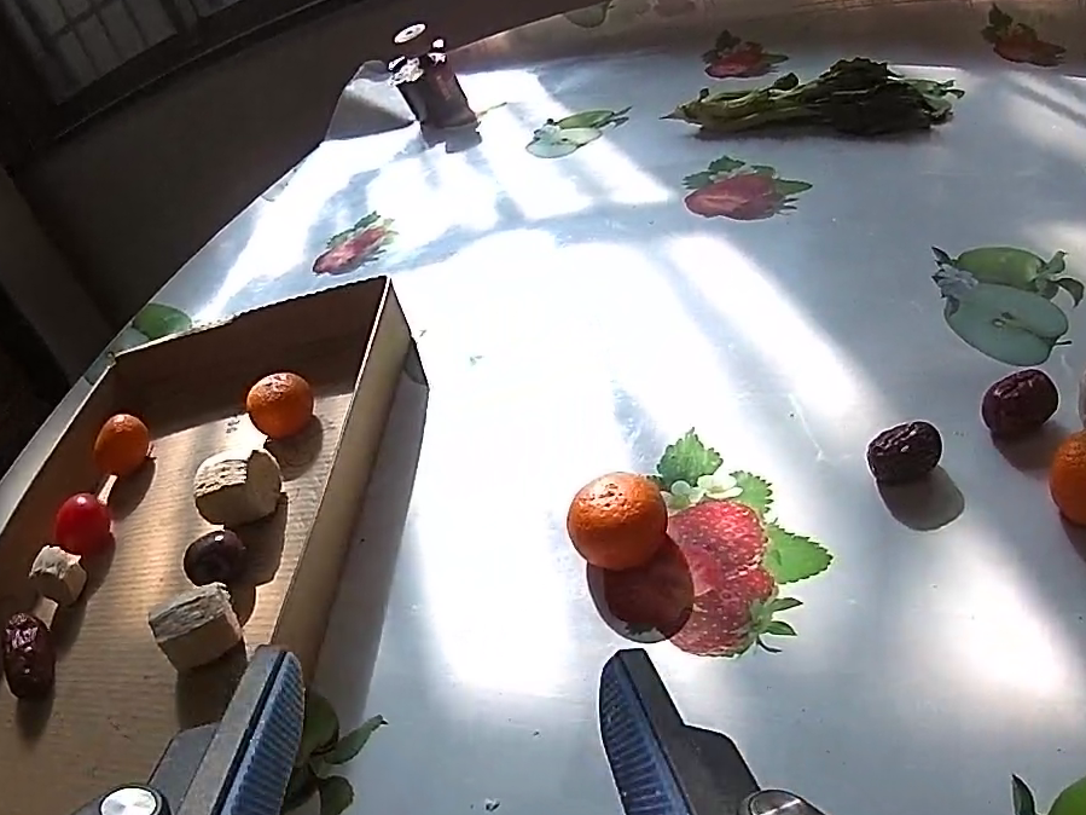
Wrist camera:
- Would a coin placed midway between the beige chunk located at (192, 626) and the orange located at (615, 522) be on the right of the orange located at (615, 522) in the photo? Answer in JSON.
- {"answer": "no"}
- If this image had been mistakenly mirrored left-to-right, on which side of the orange located at (615, 522) would the beige chunk appear, left or right? Answer in JSON.
- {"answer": "right"}
- Suppose someone pokes the dark round fruit located at (904, 451) so it slides left in the picture; does it go away from the centre or toward the centre of the frame? Answer in JSON.
- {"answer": "toward the centre"}
